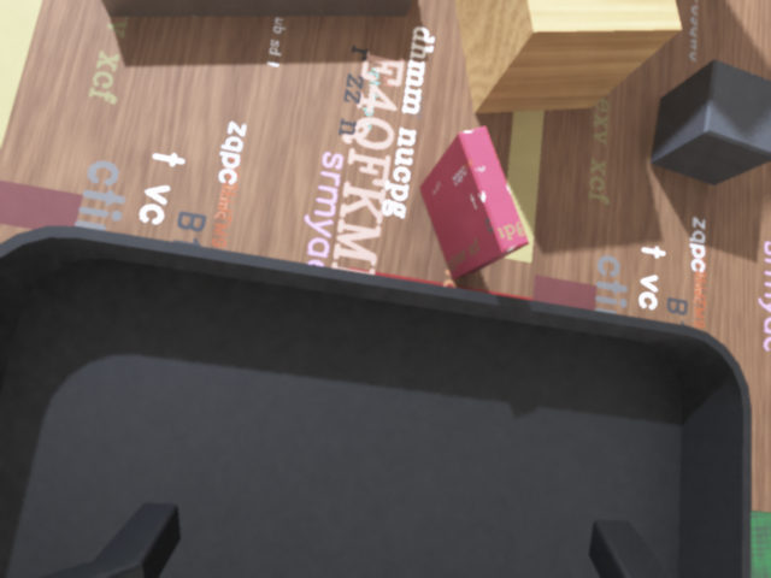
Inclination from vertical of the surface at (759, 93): 90°
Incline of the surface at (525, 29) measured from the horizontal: 90°
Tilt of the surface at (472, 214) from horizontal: 90°
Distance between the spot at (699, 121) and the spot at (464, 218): 10.9 cm
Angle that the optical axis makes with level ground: 76°
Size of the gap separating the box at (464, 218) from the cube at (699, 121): 9.5 cm
